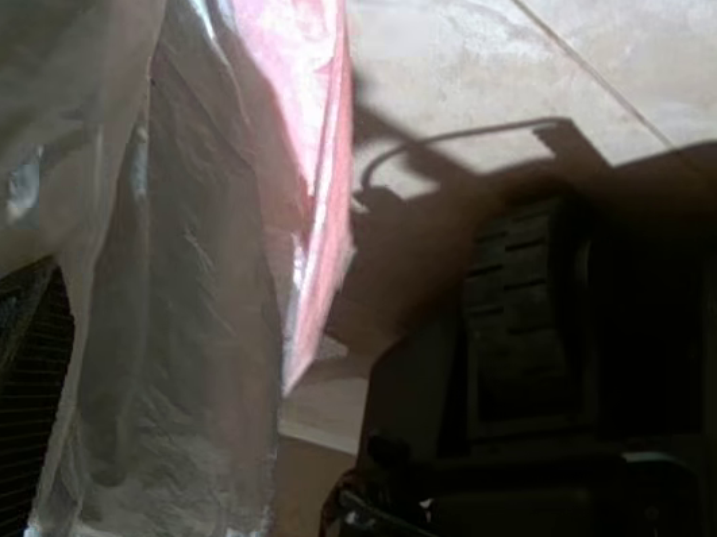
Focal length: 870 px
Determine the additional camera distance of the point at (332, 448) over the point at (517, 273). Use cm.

Approx. 71.4 cm

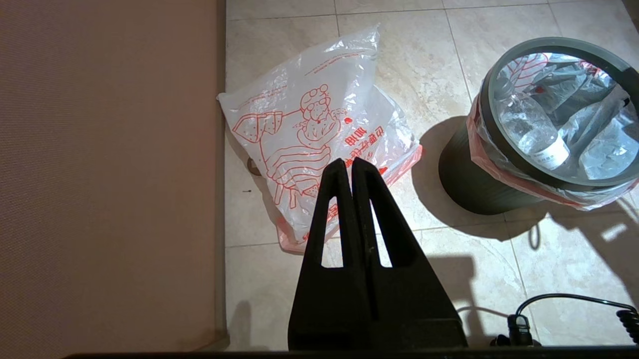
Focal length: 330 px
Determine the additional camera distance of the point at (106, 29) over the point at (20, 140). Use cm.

Approx. 11.1 cm

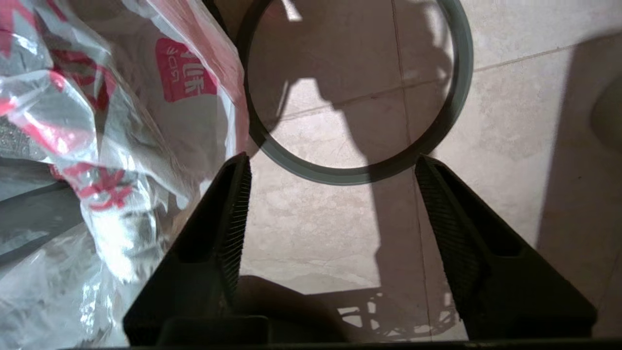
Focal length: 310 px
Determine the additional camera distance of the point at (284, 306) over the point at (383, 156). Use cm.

Approx. 18.1 cm

